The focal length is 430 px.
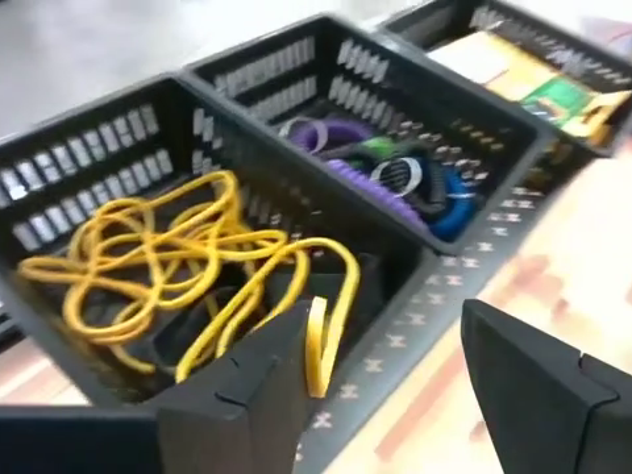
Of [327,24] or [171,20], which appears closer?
[327,24]

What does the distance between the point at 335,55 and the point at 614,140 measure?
17.0 centimetres

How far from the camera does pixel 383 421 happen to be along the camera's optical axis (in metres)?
0.297

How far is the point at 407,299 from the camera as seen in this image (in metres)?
0.153

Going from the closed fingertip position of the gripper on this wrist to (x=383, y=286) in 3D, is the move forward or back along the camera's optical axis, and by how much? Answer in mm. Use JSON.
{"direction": "forward", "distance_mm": 62}

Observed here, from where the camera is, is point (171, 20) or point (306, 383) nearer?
point (306, 383)

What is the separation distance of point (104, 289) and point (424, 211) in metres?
0.153

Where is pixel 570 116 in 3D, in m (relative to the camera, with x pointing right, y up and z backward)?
(0.157, 0.075, -0.250)

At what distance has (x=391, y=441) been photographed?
11.39 inches

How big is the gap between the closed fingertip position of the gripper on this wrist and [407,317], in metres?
0.094

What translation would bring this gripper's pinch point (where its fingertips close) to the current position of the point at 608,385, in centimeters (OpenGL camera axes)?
(2.5, -0.2, 4.8)

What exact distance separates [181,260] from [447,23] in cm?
25.5

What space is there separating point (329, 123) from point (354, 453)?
0.218 m

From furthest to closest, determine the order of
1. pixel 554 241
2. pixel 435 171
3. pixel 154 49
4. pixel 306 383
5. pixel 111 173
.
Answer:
1. pixel 154 49
2. pixel 554 241
3. pixel 435 171
4. pixel 111 173
5. pixel 306 383

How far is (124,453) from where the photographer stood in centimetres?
3.7

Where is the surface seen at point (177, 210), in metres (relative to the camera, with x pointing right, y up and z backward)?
(-0.068, 0.013, -0.218)

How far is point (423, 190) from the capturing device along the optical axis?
8.84 inches

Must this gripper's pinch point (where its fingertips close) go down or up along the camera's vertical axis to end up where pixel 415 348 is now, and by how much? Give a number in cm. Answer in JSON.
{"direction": "down", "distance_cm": 3.0}

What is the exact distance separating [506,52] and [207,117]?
0.218 metres

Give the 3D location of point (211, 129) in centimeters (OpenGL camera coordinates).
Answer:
(-4.9, 5.1, -20.7)

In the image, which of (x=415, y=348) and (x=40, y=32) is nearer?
(x=415, y=348)

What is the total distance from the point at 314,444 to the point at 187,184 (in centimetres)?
13.7

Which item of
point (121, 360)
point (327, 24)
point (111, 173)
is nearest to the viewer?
point (121, 360)

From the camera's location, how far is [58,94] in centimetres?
180.9

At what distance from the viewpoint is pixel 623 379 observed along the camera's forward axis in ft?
0.203

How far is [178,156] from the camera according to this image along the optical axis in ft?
0.750

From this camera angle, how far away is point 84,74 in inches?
74.75
